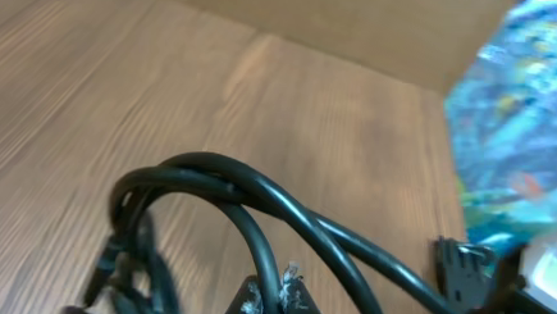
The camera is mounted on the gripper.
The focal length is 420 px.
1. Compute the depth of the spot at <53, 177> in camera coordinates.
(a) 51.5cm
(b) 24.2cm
a
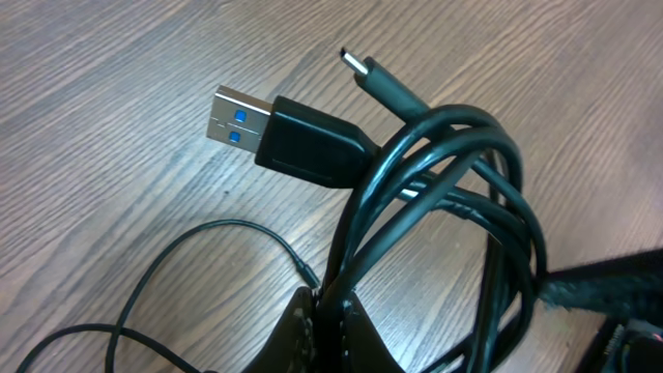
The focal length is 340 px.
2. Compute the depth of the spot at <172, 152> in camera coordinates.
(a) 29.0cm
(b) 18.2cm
a
